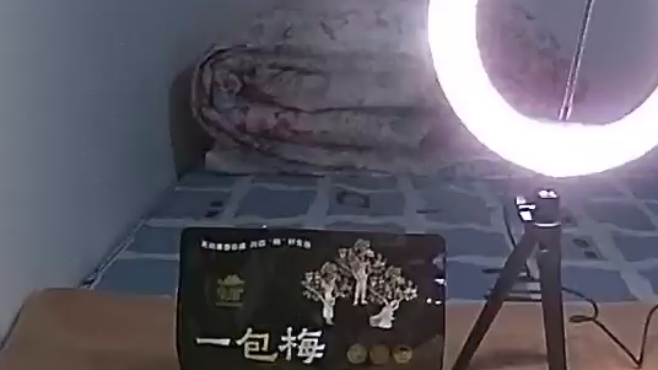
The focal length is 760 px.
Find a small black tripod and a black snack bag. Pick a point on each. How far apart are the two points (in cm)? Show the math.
Small black tripod: at (541, 239), depth: about 65.7 cm
Black snack bag: at (302, 316), depth: about 65.2 cm
Difference in the image plane: about 21.9 cm
Depth difference = 65.7 - 65.2 = 0.5 cm
Straight-line distance = sqrt(difference in the image plane^2 + depth difference^2) = sqrt(21.9^2 + 0.5^2) = 21.9 cm
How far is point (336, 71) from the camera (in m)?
1.347
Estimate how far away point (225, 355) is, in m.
0.645
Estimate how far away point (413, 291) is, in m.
0.664
